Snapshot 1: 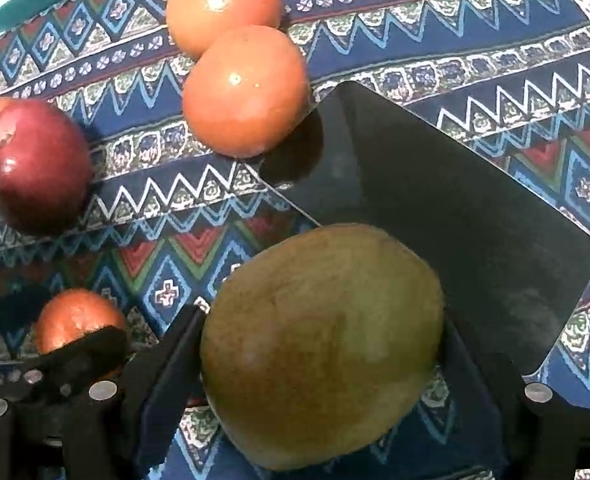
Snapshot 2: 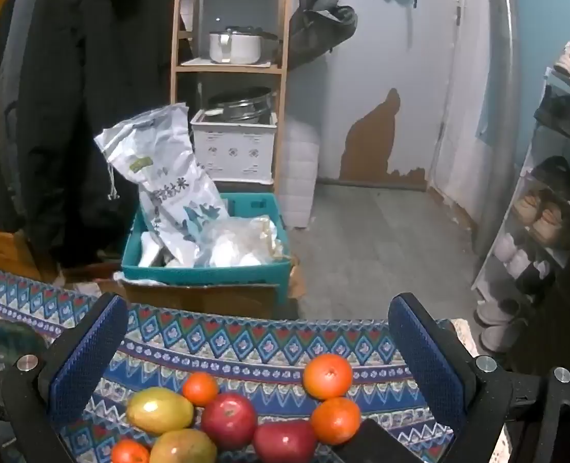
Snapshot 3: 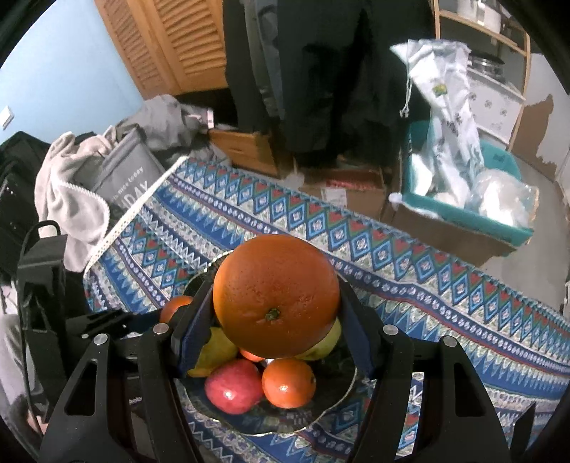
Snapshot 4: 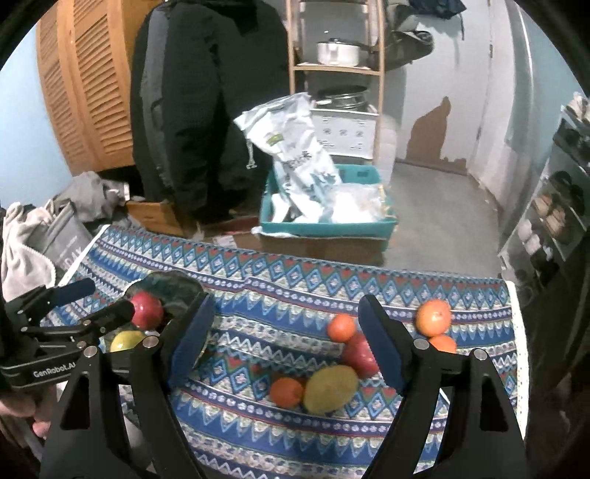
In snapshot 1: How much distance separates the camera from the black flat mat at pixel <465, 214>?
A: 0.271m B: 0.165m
B
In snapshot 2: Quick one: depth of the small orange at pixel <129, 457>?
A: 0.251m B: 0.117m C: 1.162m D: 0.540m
A
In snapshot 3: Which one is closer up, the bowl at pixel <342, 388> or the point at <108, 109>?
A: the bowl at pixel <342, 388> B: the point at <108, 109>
A
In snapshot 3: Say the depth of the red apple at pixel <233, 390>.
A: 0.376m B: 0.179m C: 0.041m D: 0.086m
B
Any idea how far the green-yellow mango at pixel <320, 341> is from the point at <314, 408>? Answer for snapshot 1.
0.018m.
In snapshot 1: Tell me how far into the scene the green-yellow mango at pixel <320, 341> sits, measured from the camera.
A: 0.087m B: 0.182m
A
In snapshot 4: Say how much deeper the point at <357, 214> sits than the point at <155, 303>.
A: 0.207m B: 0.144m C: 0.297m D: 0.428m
A
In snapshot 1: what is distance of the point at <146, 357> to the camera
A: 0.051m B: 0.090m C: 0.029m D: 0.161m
B
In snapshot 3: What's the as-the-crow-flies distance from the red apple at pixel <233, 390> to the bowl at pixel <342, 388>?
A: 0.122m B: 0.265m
A
